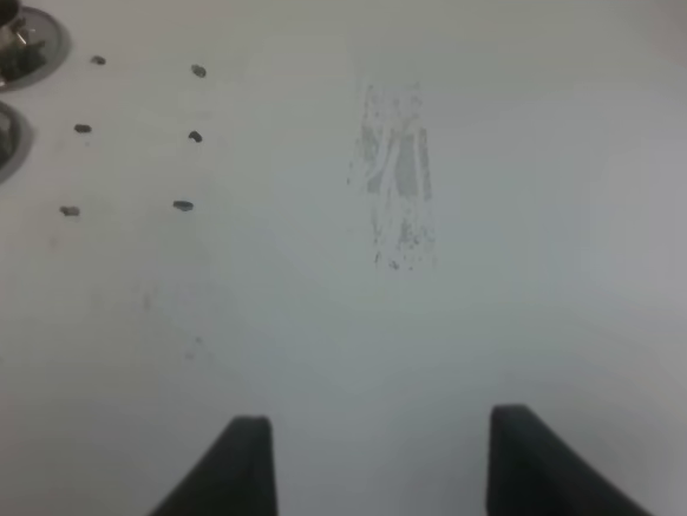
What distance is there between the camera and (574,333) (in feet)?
1.34

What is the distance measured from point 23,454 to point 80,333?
69 millimetres

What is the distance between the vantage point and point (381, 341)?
39.9cm

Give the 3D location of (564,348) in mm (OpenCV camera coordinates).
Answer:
(123, 51, 401)

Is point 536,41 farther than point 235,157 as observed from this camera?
Yes

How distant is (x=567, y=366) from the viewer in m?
0.39

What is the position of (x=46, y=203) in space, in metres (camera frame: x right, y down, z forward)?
(-0.181, -0.033, 0.445)

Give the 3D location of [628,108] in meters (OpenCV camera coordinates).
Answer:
(0.205, -0.108, 0.521)

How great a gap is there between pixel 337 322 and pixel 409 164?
0.13 meters

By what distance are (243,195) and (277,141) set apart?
53 millimetres

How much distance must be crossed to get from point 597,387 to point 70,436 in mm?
273

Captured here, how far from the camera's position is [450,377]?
38.7 centimetres

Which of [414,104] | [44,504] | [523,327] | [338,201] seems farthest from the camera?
[414,104]

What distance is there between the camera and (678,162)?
49.0 centimetres

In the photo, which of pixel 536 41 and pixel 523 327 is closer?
pixel 523 327

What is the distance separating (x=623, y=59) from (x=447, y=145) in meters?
0.17

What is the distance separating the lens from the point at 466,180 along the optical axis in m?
0.47

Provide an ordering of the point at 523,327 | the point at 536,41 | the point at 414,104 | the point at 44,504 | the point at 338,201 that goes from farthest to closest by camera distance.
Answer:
the point at 536,41, the point at 414,104, the point at 338,201, the point at 523,327, the point at 44,504

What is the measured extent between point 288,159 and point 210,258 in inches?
3.63

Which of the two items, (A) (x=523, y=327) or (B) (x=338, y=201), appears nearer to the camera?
(A) (x=523, y=327)

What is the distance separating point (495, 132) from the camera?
501mm

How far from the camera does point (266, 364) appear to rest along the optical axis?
388 mm

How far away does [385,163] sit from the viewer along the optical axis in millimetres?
478
